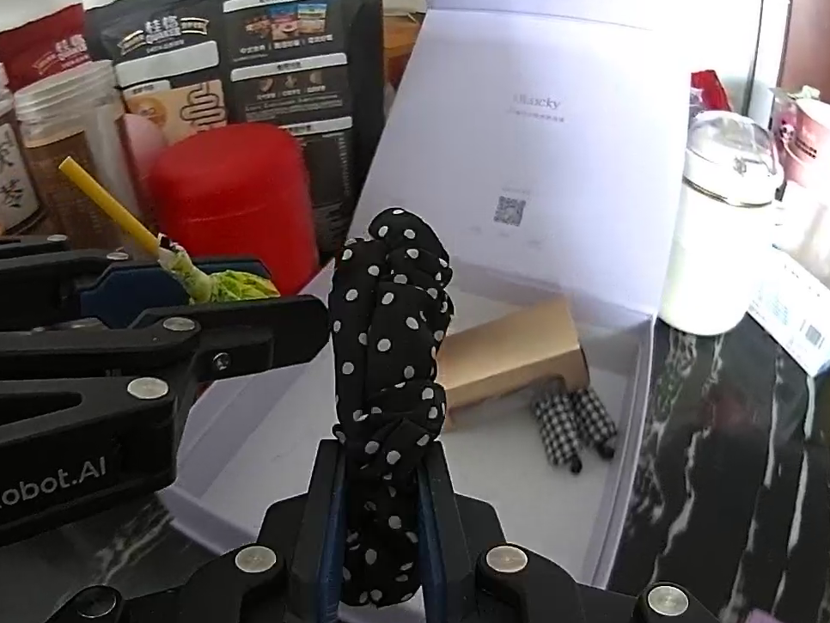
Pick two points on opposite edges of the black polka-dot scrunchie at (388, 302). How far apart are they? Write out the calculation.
True span ≈ 2.4 cm
Opposite edges: (337, 407), (444, 407)
Apparent span = 444 − 337 = 107 px
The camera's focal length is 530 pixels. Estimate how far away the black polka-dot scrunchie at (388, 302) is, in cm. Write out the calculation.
Distance = focal length × true span / apparent span = 530 × 2.4 / 107 = 11.9 cm
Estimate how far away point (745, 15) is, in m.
0.626
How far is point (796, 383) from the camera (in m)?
0.315
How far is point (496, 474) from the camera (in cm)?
28.9
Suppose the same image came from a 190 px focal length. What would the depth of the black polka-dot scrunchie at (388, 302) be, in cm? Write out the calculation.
Distance = focal length × true span / apparent span = 190 × 2.4 / 107 = 4.3 cm
